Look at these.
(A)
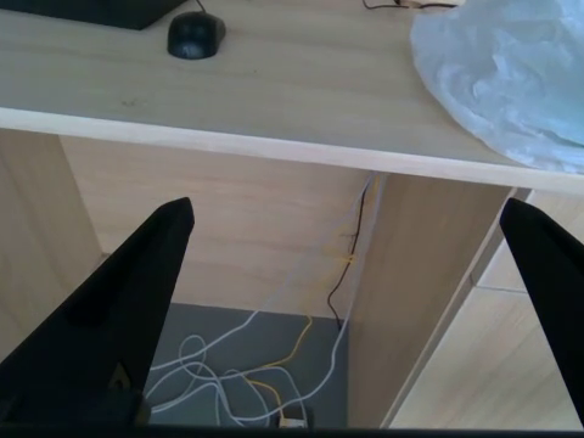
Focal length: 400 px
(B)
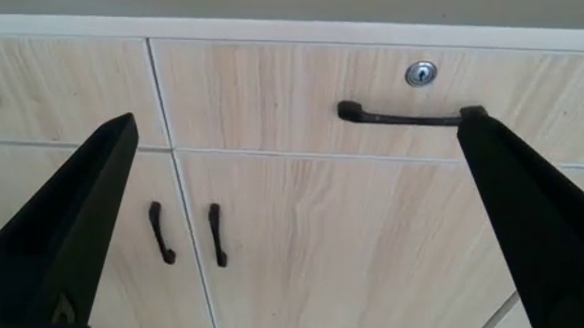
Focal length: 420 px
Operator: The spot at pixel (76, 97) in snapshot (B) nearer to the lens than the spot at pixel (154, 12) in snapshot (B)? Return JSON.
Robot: {"estimate": false}
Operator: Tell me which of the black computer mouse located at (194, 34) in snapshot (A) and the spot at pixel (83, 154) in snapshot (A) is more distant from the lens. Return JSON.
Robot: {"estimate": "spot at pixel (83, 154) in snapshot (A)"}
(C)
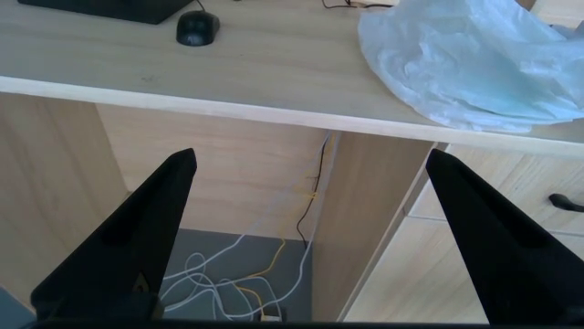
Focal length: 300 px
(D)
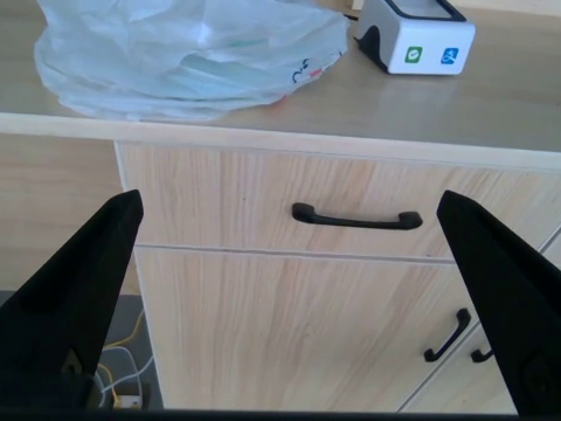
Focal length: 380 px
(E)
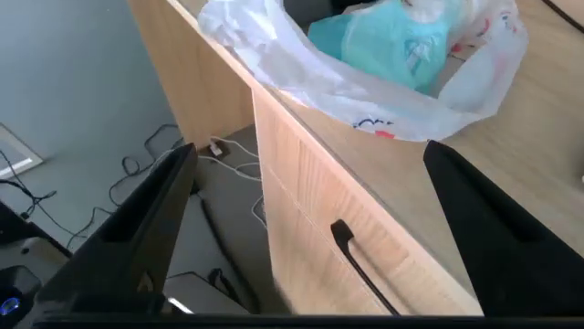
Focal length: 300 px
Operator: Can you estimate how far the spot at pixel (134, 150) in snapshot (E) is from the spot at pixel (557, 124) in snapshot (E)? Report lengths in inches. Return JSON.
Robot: {"estimate_in": 67.5}
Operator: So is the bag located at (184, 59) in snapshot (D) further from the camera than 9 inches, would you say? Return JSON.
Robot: {"estimate": true}
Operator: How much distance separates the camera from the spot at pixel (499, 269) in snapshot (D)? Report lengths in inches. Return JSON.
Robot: {"estimate_in": 3.8}
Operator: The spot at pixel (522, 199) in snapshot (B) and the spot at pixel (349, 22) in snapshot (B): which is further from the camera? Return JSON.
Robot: {"estimate": "spot at pixel (349, 22) in snapshot (B)"}
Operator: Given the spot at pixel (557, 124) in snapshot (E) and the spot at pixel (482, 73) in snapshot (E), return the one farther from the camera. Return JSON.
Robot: {"estimate": "spot at pixel (557, 124) in snapshot (E)"}
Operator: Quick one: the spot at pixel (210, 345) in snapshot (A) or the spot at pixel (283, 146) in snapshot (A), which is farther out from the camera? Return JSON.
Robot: {"estimate": "spot at pixel (210, 345) in snapshot (A)"}
